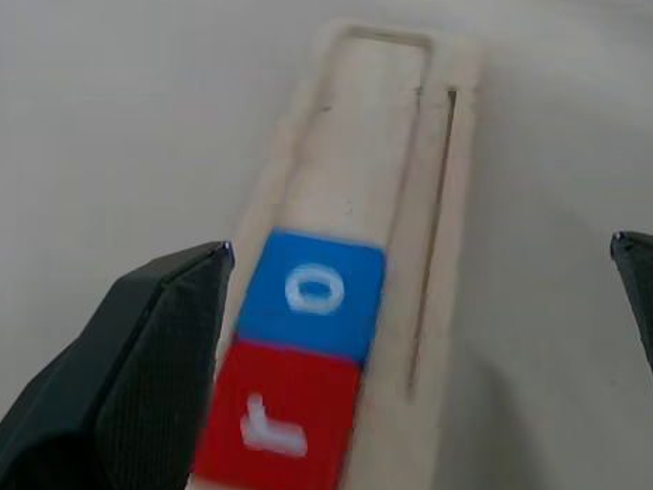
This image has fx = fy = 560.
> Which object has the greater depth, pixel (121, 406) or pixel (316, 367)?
Pixel (316, 367).
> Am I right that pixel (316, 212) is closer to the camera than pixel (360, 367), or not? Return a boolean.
False
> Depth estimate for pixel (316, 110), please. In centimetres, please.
Roughly 19.0 cm.
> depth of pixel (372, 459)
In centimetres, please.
Roughly 12.4 cm.
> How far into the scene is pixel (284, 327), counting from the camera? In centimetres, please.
Roughly 13.3 cm.
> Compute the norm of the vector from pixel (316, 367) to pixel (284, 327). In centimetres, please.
Roughly 1.3 cm.
